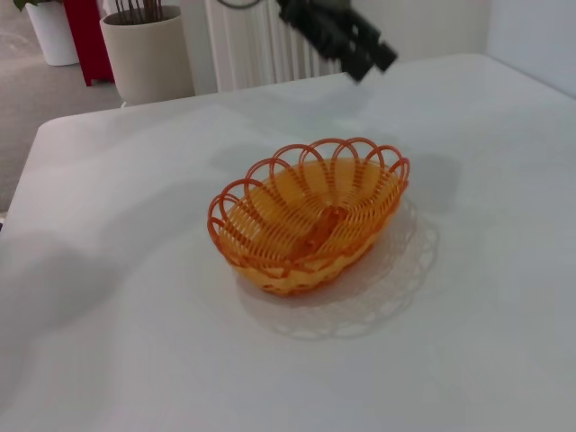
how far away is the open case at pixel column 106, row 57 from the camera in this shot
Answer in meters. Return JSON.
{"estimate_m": null}
Tell me the distance between the camera and pixel column 443, row 350. Answer in meters. Return JSON.
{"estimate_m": 0.310}
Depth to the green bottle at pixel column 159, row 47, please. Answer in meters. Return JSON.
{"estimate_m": null}
Find a beige planter and give the pixel. Return JSON.
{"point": [148, 53]}
table visible? Return JSON.
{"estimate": true}
